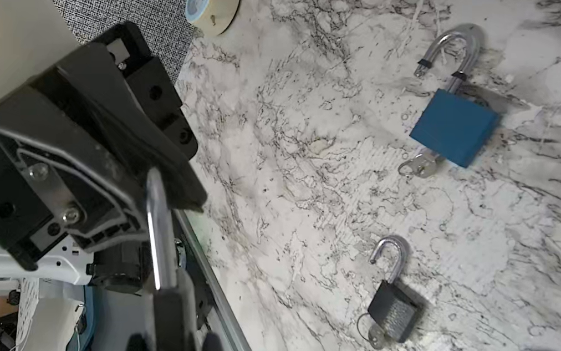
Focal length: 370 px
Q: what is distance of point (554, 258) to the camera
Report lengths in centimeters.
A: 26.7 cm
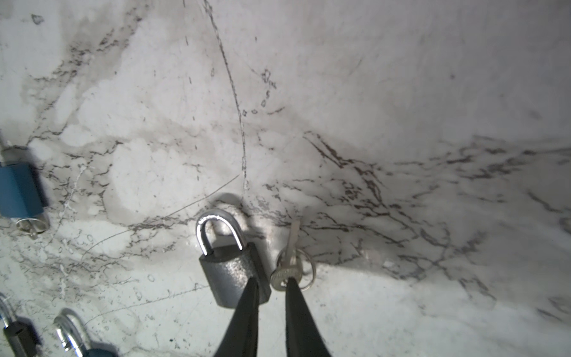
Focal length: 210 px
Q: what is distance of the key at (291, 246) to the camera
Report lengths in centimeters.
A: 10.3 cm
